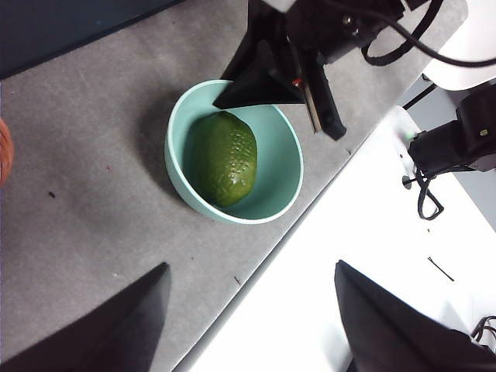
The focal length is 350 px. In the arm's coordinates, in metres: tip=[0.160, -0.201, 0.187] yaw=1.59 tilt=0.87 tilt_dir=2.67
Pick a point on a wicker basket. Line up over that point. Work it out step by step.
Wicker basket: pixel (5, 141)
Where the gripper would land: (143, 302)
Offset right in the image ≈ -0.097 m
Offset up in the image ≈ 0.077 m
Image right, in the arm's axes = (cos(yaw), sin(yaw)) = (cos(1.59), sin(1.59)) = (-0.019, 1.000)
Image up, in the arm's axes = (-sin(yaw), cos(yaw)) = (-1.000, -0.019)
Move = offset right × image right + offset up × image up = -0.097 × (-0.019, 1.000) + 0.077 × (-1.000, -0.019) = (-0.075, -0.098) m
New position = tip + move = (0.160, -0.201) + (-0.075, -0.098) = (0.085, -0.299) m
Length of the move = √((-0.075)² + (-0.098)²) = 0.123 m
Lined up before the move (within 0.02 m)? 0.123 ≥ 0.02, so no
